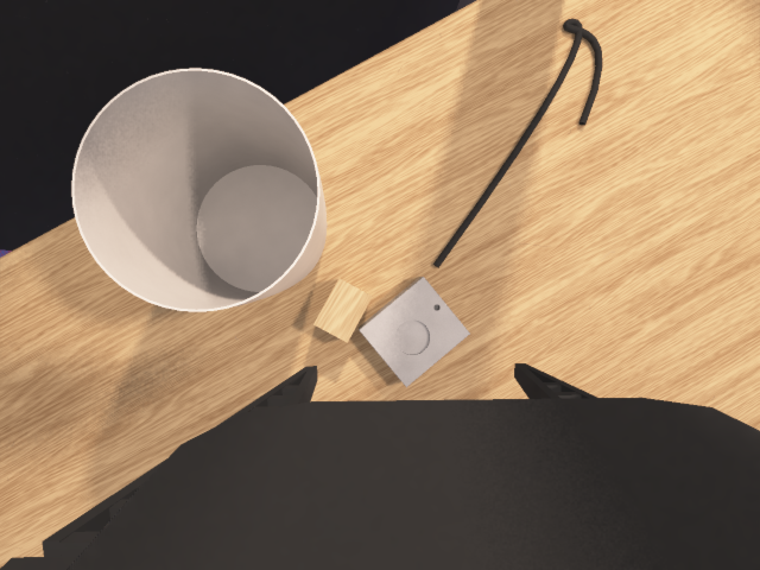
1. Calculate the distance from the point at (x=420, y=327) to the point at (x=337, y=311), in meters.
0.076
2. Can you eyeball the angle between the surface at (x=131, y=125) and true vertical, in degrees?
1
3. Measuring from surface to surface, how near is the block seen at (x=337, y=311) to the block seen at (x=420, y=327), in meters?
0.004
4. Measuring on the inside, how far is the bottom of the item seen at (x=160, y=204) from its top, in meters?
0.187
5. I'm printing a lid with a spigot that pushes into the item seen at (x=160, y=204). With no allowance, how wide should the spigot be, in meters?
0.126
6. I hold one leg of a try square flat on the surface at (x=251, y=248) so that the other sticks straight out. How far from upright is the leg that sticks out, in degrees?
0
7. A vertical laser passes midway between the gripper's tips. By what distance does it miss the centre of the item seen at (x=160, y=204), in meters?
0.127
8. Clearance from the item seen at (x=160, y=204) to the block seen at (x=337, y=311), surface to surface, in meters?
0.023
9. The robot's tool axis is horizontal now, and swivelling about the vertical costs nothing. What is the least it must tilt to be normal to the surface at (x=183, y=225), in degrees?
3
